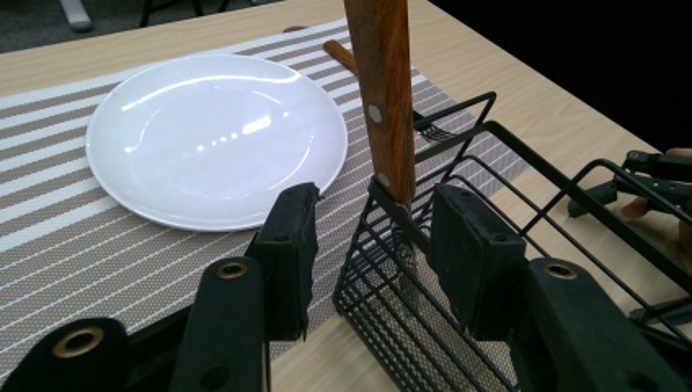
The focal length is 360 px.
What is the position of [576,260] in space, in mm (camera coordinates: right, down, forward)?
(193, 54, 294)

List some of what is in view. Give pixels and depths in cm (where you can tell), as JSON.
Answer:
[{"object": "white plate", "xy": [212, 129], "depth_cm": 30.3}, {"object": "wooden-handled utensil", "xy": [384, 90]}, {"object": "wooden-handled fork", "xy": [434, 131]}, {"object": "black wire rack", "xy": [539, 162]}]

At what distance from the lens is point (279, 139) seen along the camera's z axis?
1.012ft

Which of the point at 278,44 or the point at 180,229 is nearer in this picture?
the point at 180,229

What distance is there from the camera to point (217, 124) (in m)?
0.307

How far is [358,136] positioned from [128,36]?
0.268 metres

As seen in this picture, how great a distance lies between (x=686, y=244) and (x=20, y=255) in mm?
505

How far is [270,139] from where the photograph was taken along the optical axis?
0.307 meters

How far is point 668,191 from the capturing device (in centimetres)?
27.0

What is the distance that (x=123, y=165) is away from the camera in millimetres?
261

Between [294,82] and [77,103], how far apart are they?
0.188 m

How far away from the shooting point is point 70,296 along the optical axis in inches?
8.26

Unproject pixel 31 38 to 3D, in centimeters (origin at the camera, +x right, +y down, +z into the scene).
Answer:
(-115.3, -57.9, 129.3)

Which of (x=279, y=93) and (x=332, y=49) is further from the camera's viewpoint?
(x=332, y=49)

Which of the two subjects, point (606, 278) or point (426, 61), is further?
point (426, 61)

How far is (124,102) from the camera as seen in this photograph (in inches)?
11.57

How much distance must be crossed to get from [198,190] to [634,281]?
1.167 feet

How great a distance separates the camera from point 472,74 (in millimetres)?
439
